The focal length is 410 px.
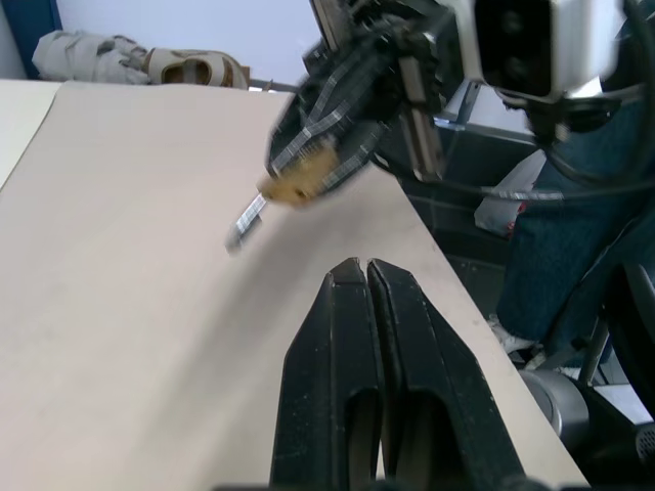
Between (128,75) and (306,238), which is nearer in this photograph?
(306,238)

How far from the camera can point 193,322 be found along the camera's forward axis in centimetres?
26.6

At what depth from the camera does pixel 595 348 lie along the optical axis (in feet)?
1.922

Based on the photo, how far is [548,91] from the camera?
158 mm

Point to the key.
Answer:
[247,217]

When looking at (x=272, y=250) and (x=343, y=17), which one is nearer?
(x=343, y=17)

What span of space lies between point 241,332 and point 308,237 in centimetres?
11.3

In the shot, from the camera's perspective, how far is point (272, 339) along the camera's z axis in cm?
26.6

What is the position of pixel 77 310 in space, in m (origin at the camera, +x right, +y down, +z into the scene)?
(-0.160, 0.042, 0.256)

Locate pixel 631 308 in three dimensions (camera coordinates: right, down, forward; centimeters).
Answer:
(31.3, 6.5, 41.1)

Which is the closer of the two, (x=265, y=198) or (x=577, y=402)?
(x=265, y=198)

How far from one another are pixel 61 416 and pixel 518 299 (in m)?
0.866

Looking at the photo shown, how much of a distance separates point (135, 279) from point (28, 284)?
0.065m

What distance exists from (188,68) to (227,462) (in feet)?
3.462

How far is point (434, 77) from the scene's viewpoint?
16.1 centimetres

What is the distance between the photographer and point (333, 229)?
0.363 meters

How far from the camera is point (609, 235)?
736 mm

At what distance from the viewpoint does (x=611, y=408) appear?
36.8cm
